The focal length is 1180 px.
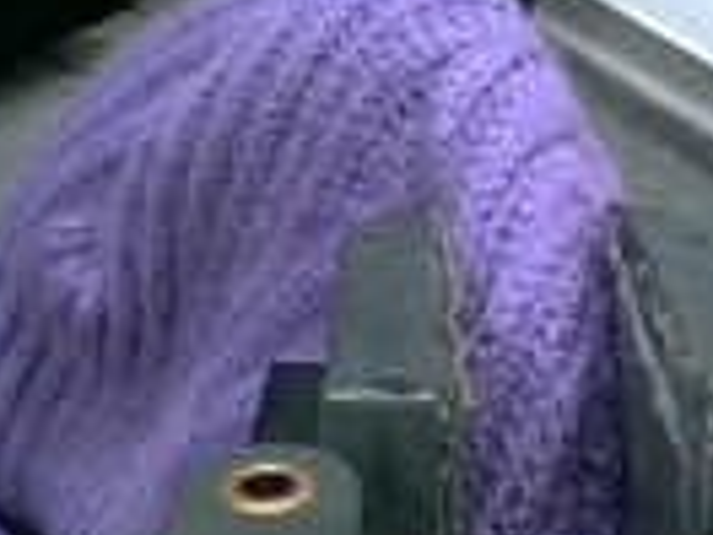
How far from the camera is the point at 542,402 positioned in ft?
0.31

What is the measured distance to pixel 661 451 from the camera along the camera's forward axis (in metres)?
0.08

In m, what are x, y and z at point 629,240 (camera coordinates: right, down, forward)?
(0.024, -0.002, 0.101)

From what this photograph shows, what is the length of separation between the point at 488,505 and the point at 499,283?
18mm

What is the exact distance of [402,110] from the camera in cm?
12.6

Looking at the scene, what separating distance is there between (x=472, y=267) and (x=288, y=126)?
45mm

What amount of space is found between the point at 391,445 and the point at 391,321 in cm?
1.1

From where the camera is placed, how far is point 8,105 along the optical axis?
1792 millimetres

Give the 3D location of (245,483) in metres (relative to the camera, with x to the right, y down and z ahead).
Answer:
(-0.006, 0.013, 0.071)

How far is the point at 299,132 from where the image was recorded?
13.8 cm

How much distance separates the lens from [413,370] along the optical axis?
3.10 inches

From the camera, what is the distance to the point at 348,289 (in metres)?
0.09

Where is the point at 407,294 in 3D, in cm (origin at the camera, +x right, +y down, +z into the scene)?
(0.4, 0.2, 9.0)

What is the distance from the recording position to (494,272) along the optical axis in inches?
3.93

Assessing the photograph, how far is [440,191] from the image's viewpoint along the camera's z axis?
0.12m
